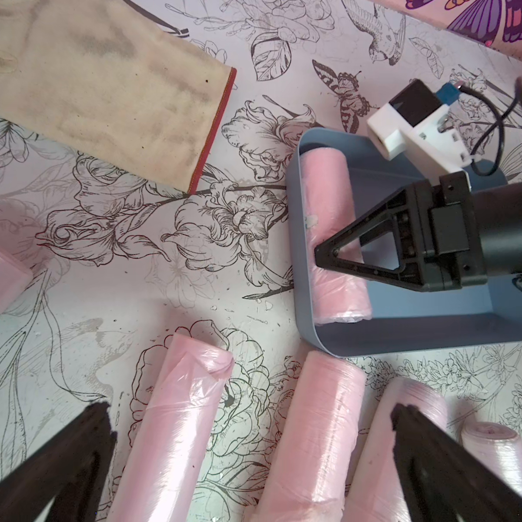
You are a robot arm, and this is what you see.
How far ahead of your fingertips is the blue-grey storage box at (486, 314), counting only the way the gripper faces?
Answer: 20.3cm
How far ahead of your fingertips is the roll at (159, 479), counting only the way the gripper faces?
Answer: 3.3cm
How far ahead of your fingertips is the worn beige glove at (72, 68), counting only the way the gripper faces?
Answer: 19.9cm
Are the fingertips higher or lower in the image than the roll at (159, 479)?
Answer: higher
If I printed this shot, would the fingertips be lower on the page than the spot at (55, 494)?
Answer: no
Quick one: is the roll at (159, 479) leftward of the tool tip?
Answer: yes
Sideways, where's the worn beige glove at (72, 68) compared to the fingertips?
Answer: left by 13.9cm
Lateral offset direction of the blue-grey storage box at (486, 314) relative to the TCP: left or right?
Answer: right
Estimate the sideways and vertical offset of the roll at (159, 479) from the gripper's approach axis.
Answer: left by 5.4cm, down by 9.5cm
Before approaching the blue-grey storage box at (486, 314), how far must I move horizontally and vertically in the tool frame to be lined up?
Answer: right by 26.1cm, down by 11.5cm
